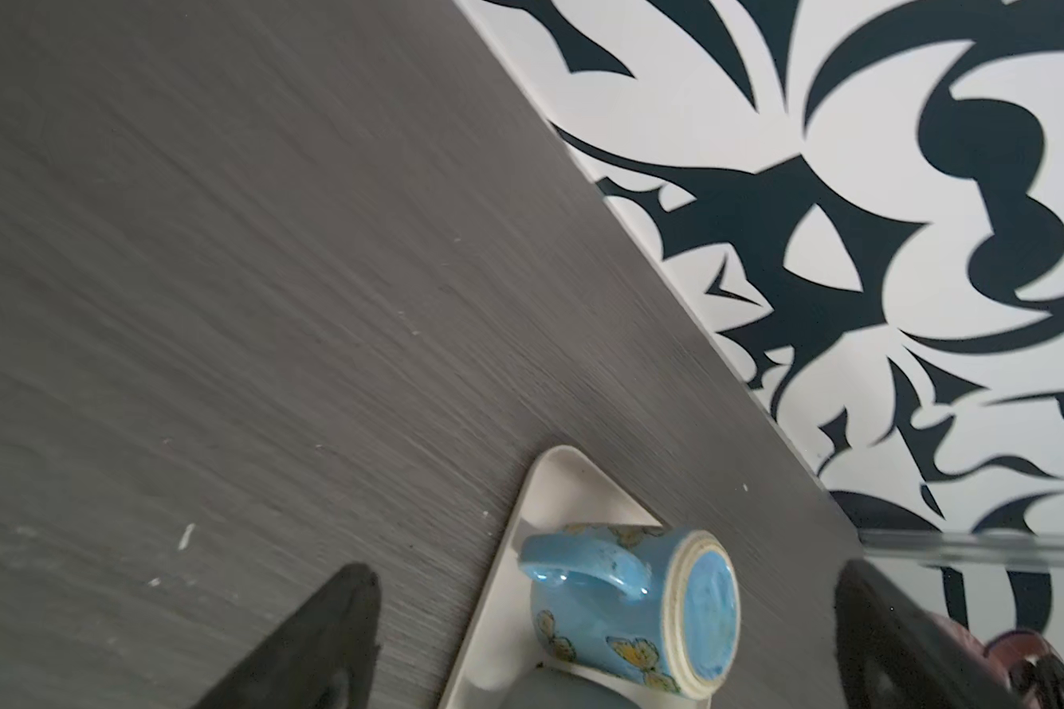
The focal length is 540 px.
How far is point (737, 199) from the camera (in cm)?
52.5
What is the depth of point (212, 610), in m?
0.233
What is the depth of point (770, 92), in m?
0.443
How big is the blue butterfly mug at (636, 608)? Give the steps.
Actual size ≈ 13.3 cm
Edge pixels: (531, 600), (739, 617)
Size in the image = √((739 − 531)² + (617 − 600)²) = 209 px
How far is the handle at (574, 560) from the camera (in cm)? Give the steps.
Actual size ≈ 8.0 cm
Edge pixels: (520, 549), (650, 577)
Size in the image = √((650 − 520)² + (577 − 549)²) = 133 px
Depth = focal length × actual size ÷ size in the image = 540 × 8.0 ÷ 133 = 32.5 cm
